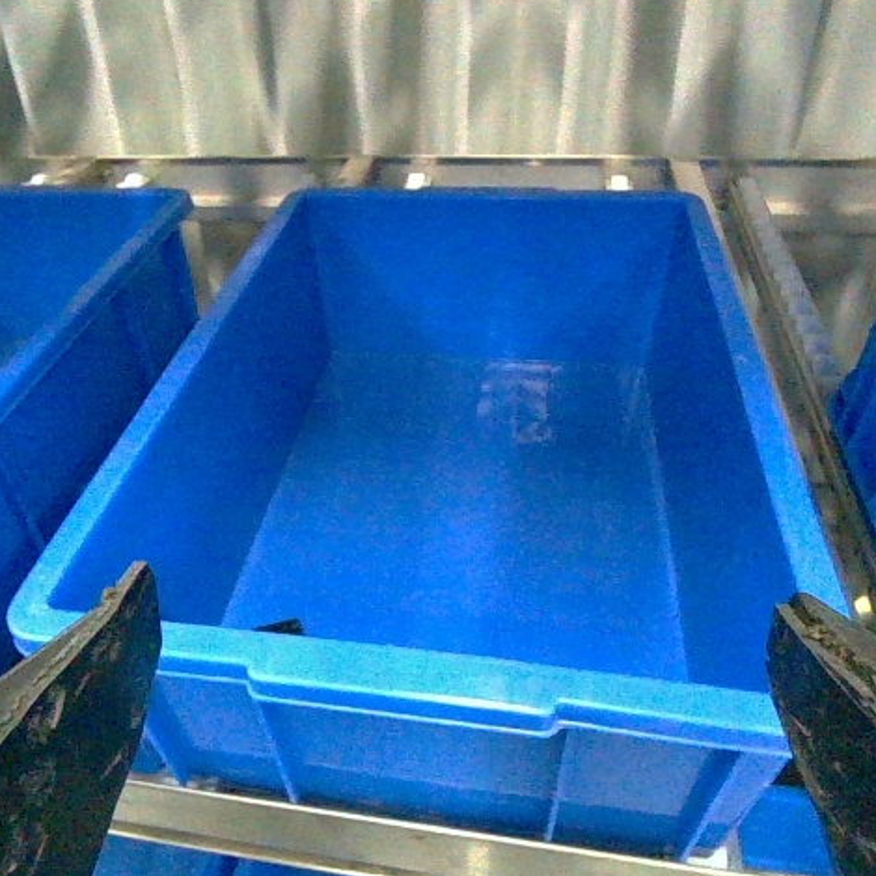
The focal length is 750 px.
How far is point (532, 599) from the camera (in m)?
0.524
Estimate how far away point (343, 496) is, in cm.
61.3
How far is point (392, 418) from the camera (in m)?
0.697
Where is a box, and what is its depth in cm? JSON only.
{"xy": [422, 671], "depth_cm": 28.8}
